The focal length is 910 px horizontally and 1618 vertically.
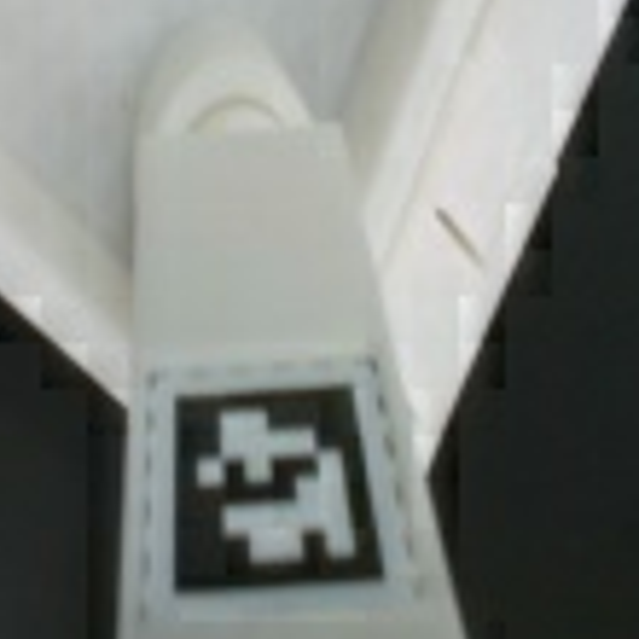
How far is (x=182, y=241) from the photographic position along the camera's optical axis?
10.9 cm

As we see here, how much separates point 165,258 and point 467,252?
7.8 cm

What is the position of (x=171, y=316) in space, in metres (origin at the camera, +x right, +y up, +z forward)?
(-0.016, 0.000, 0.101)

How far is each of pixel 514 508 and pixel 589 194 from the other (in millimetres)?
43

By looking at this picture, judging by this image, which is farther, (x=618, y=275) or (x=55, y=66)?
(x=618, y=275)

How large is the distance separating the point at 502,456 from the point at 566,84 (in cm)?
6.0

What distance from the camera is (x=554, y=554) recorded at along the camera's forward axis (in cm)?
22.2

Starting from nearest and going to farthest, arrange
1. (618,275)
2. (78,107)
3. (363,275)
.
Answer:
(363,275), (78,107), (618,275)

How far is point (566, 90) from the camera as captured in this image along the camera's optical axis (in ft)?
0.553

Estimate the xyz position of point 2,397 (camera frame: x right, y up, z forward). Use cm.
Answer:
(-6.4, -0.9, 18.1)

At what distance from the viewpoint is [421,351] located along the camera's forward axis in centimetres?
17.2

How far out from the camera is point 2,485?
0.184m

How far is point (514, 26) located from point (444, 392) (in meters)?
0.039

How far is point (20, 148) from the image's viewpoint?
17.0 cm

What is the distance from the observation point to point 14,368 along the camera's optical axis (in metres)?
0.181

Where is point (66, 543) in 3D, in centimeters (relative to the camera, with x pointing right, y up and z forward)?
(-5.3, -2.7, 19.0)

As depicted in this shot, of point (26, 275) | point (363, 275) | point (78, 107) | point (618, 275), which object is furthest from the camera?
point (618, 275)

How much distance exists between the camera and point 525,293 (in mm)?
206

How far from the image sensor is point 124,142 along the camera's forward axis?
17.6 cm

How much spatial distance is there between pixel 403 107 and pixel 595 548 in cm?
9.5

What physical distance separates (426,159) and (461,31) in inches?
0.54

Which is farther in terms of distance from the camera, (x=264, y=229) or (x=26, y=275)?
(x=26, y=275)

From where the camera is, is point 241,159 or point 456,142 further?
point 456,142
